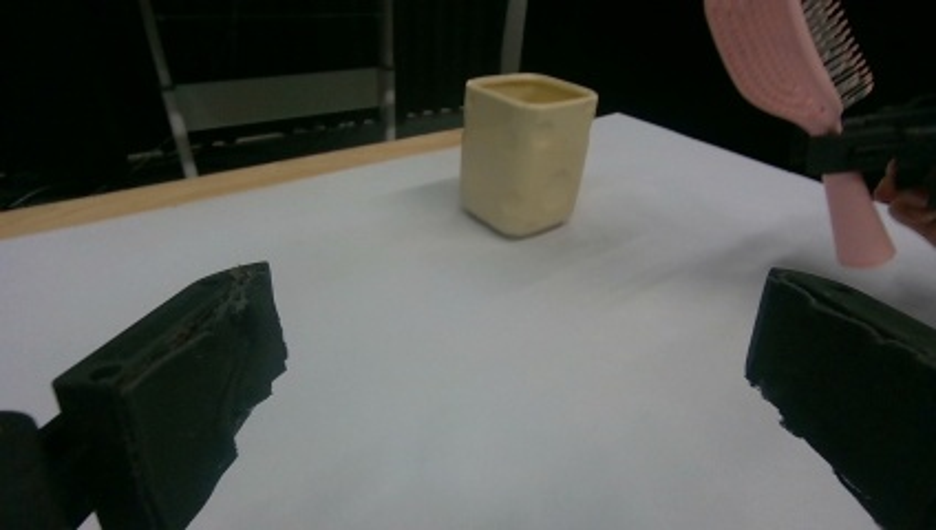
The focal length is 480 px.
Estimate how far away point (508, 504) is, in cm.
20.8
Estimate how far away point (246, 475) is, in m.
0.21
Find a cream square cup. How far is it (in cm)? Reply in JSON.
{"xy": [528, 109], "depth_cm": 32.8}
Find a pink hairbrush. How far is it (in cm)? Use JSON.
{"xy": [784, 43], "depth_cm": 24.9}
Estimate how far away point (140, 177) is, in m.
1.67
